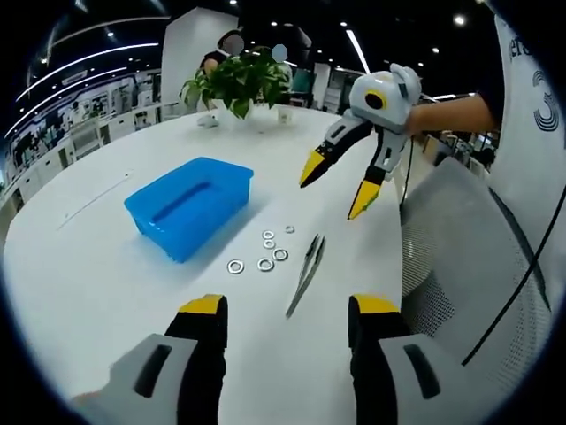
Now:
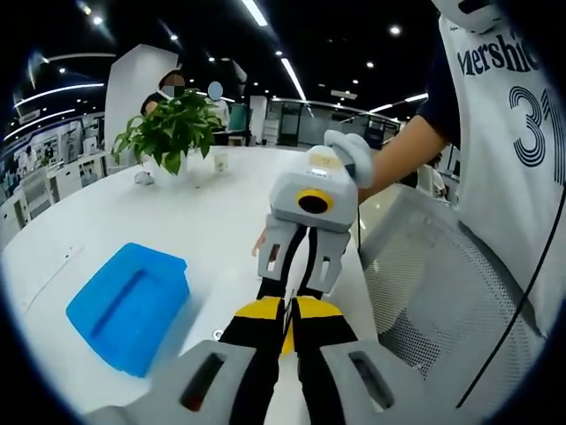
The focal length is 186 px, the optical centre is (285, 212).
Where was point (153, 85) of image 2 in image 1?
[212, 44]
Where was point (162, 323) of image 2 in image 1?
[219, 217]
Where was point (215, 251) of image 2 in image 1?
[275, 178]
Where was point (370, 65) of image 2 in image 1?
[435, 50]
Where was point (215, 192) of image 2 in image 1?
[277, 138]
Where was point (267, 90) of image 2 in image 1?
[331, 59]
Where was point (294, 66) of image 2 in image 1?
[360, 39]
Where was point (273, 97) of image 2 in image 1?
[337, 67]
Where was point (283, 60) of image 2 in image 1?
[348, 32]
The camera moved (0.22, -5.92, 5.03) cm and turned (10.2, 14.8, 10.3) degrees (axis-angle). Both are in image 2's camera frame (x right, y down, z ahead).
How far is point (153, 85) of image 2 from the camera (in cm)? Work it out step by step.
In image 1: (212, 44)
Lens distortion: too large to triangulate
Depth by eye ≈ 190.5 cm
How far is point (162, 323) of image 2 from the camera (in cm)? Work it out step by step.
In image 1: (219, 217)
Lens distortion: too large to triangulate
Depth by eye ≈ 14.6 cm
